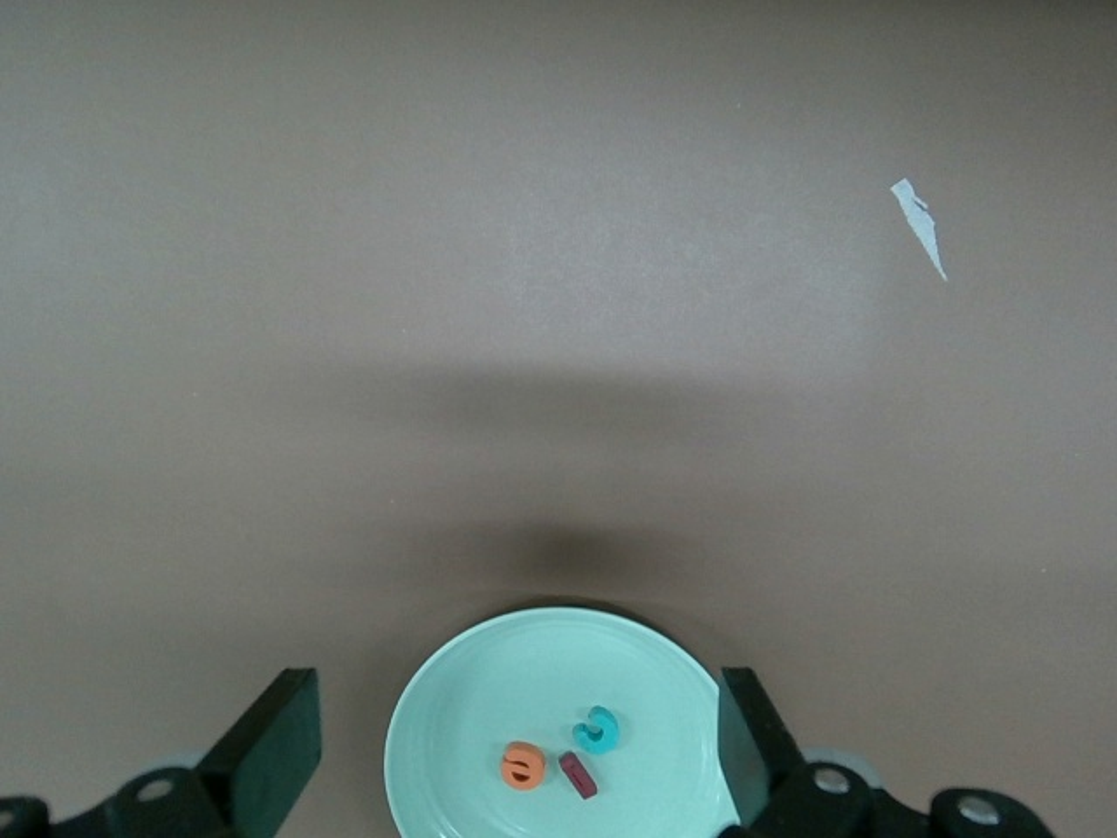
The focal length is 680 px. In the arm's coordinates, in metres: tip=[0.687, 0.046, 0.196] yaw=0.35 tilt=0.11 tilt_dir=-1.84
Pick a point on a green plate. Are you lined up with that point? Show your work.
Green plate: at (520, 676)
Where the gripper would land: (569, 474)
Offset right in the image: about -0.029 m
Offset up in the image: about -0.113 m
Image right, in the arm's axes = (cos(yaw), sin(yaw)) = (cos(0.35), sin(0.35)) = (0.939, 0.343)
Image up, in the arm's axes = (-sin(yaw), cos(yaw)) = (-0.343, 0.939)
Move = offset right * image right + offset up * image up = -0.029 * (0.939, 0.343) + (-0.113) * (-0.343, 0.939) = (0.012, -0.116) m
Target = tip + move = (0.687, 0.046) + (0.012, -0.116) = (0.699, -0.070) m
Distance to move = sqrt(0.012^2 + (-0.116)^2) = 0.117 m
Lined up (within 0.02 m)? 0.117 >= 0.02, so no
